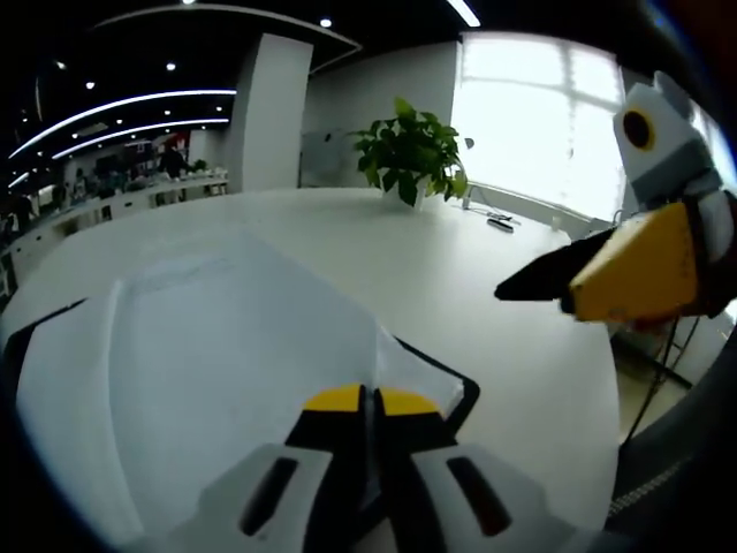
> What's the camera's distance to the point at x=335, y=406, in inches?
3.4 inches.
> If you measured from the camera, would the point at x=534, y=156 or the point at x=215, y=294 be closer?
The point at x=215, y=294.
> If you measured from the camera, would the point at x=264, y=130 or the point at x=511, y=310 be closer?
The point at x=511, y=310.
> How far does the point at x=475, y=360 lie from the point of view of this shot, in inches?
6.3 inches.
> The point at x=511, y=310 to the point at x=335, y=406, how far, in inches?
8.8 inches.
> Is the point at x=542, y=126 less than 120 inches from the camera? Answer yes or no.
Yes.
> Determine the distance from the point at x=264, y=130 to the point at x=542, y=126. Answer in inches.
111.9 inches.
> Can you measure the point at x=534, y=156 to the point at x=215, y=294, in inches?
95.6 inches.
